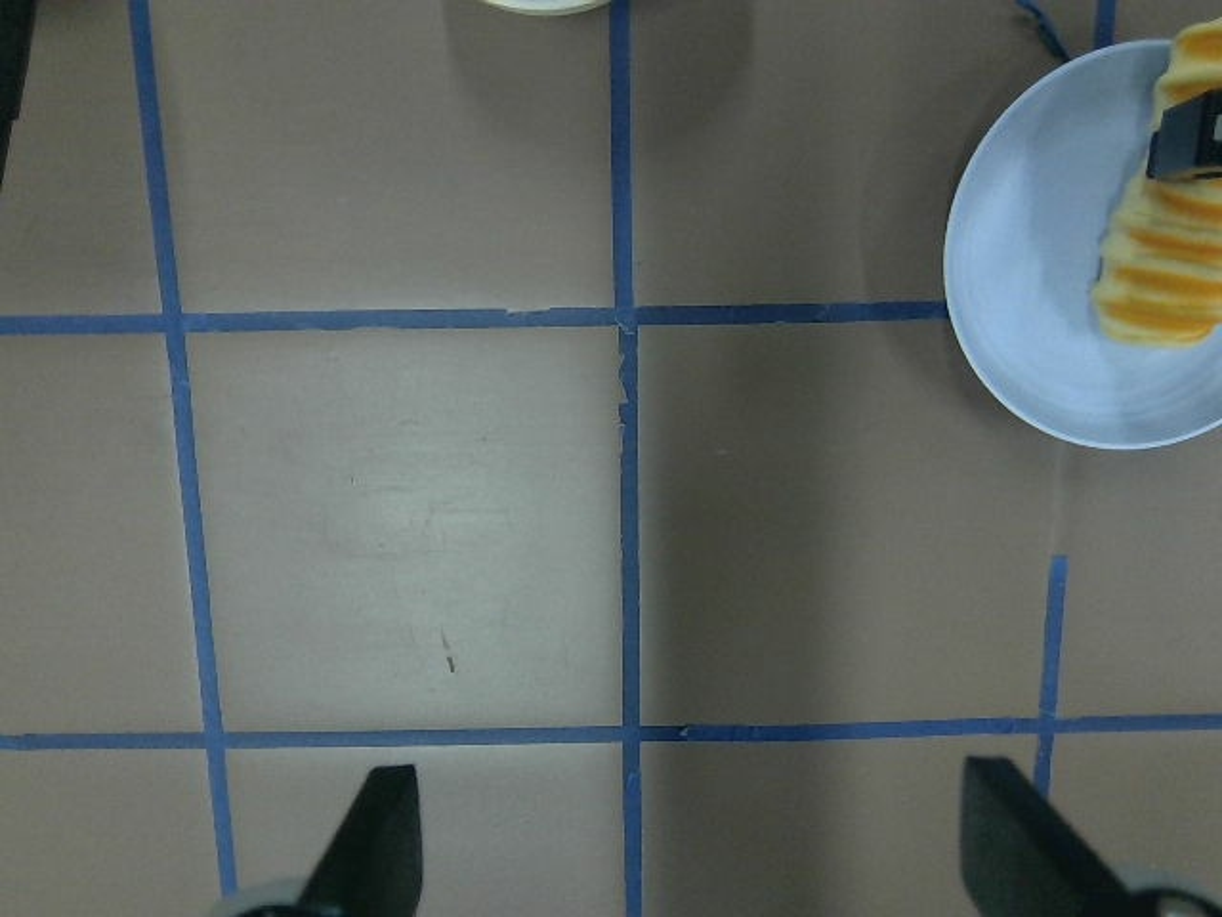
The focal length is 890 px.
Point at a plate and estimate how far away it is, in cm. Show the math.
Location: (1045, 176)
Edges: (1042, 81), (1107, 448)
Span in pixels = √((1107 - 1042)² + (448 - 81)²) = 373 px
Real span ≈ 18.7 cm
Depth = focal length × real span / span in pixels = 890 × 18.7 / 373 = 44.6 cm
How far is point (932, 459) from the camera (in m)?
0.49
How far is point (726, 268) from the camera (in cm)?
46.5
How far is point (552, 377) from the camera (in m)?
0.47
